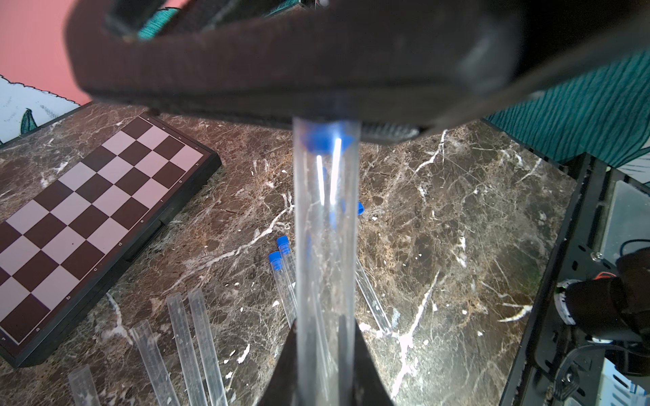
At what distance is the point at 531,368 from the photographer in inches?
10.90

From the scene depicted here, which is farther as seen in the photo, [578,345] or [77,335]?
[578,345]

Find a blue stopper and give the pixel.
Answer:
(325, 140)

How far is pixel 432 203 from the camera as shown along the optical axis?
368 mm

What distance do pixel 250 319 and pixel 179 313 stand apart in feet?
0.27

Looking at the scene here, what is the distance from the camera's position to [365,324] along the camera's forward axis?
282 mm

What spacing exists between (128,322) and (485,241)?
19.08 inches

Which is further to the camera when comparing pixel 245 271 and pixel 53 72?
pixel 53 72

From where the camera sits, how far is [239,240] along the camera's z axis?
314 mm

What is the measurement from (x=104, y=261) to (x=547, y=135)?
769 mm

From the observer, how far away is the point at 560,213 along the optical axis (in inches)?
14.91

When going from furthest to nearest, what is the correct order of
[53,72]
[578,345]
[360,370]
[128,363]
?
[53,72] > [578,345] > [128,363] > [360,370]

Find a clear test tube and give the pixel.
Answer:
(325, 246)

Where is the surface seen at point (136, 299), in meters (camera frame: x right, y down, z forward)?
(-0.218, 0.116, 0.271)

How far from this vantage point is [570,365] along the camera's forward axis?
0.27 meters

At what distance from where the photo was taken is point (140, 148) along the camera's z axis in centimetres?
32.9

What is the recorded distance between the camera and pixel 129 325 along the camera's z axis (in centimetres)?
26.0

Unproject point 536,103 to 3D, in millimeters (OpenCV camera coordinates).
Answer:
(425, -171, 445)

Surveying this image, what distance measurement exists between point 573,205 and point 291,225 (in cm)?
47.6
